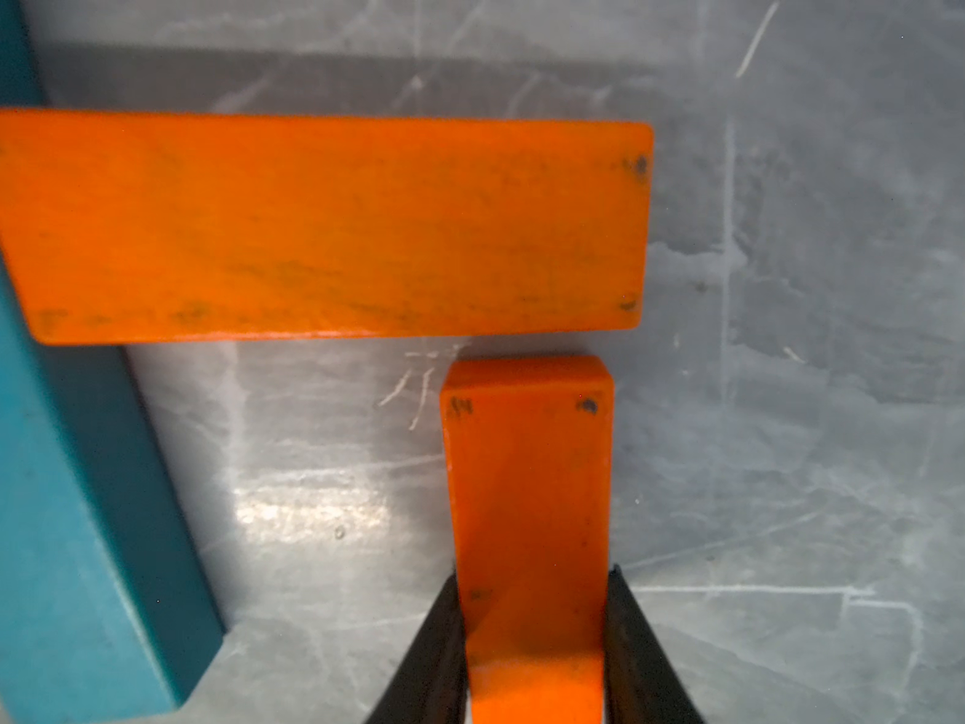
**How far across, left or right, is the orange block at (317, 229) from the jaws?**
3.2 centimeters to the left

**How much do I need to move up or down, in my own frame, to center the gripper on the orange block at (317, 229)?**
7.7 centimeters up

